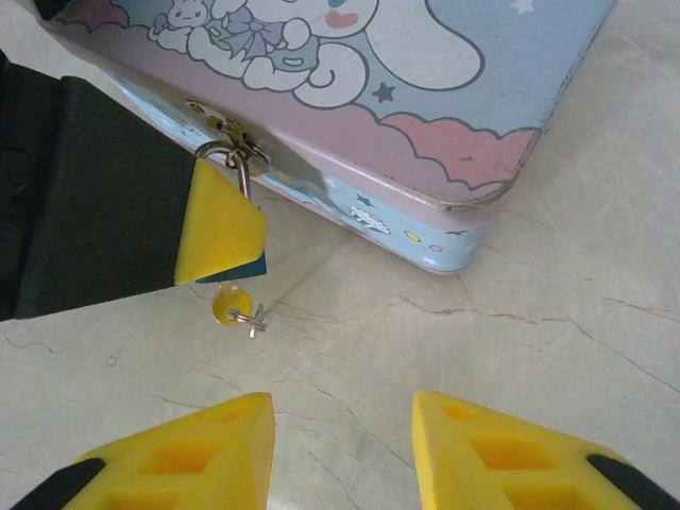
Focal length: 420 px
Does the photo show a pale marble-patterned table? Answer yes or no.
Yes.
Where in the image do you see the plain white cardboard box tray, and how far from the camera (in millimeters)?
This photo doesn't show any plain white cardboard box tray.
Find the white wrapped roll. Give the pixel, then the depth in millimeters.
I can't answer that: there isn't a white wrapped roll in the photo.
Give a pixel on the small dark-teal metal padlock, and its distance along the optical axis in millimeters.
[242, 272], 143 mm
